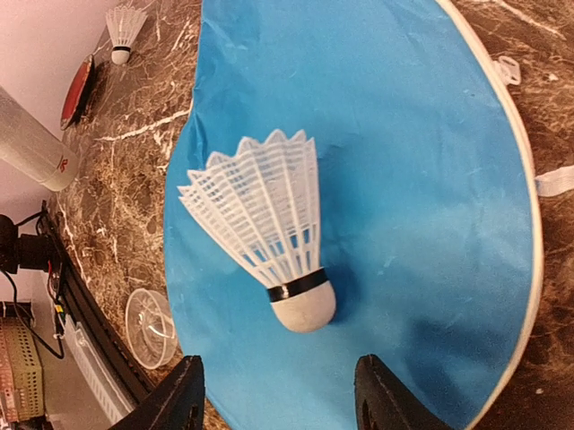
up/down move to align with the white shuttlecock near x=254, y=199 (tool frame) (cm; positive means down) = -4
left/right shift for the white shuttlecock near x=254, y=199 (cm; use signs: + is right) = -1
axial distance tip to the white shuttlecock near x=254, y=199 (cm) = 5
